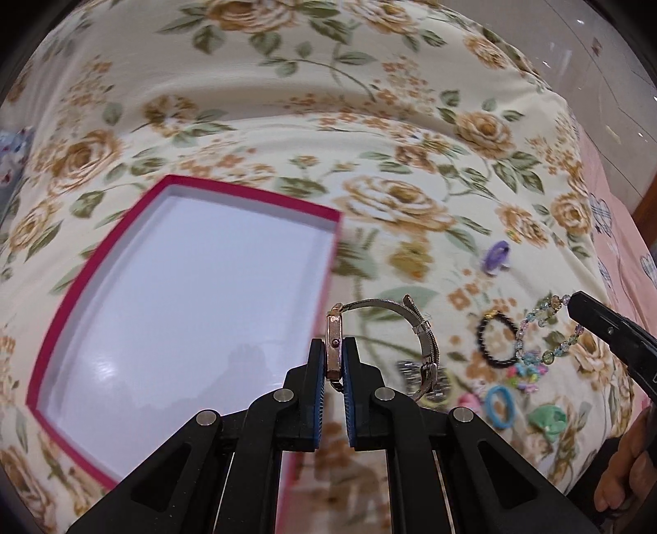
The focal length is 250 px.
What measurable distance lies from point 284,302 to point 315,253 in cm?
6.2

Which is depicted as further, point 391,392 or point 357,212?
point 357,212

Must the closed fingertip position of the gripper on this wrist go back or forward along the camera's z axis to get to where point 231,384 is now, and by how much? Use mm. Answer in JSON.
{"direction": "forward", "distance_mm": 21}

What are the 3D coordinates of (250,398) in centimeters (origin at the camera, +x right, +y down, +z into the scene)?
(-5.5, 7.8, 14.9)

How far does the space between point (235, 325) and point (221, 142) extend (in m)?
0.301

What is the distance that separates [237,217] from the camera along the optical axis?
243mm

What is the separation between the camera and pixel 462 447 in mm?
48

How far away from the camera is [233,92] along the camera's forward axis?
31.6cm

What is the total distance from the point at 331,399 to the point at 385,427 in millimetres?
103

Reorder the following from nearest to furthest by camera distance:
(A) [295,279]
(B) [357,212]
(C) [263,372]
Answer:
1. (C) [263,372]
2. (A) [295,279]
3. (B) [357,212]

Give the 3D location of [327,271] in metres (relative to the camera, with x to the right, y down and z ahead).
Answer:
(-0.004, -0.008, 0.207)

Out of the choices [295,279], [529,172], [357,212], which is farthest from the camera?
[529,172]

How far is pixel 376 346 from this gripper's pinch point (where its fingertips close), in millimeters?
71

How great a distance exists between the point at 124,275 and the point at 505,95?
0.836 m

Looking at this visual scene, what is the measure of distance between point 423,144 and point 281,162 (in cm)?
29.6

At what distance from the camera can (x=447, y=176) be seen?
386mm

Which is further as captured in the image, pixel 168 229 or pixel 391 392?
pixel 168 229

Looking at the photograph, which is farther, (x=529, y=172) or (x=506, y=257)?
(x=529, y=172)

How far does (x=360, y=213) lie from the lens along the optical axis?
0.908 feet

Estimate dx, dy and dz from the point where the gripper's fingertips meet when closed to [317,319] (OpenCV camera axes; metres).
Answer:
(-0.011, -0.006, 0.061)

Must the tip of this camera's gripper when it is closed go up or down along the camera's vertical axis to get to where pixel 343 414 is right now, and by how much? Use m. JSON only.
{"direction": "down", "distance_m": 0.054}

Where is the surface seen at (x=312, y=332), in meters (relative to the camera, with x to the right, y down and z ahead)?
(-0.015, 0.039, 0.188)

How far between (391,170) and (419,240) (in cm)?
14.6

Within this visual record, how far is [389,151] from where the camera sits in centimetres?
37.9

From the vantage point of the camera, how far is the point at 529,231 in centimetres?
35.1

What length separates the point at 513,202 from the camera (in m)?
0.411

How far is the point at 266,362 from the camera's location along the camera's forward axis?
16.7cm
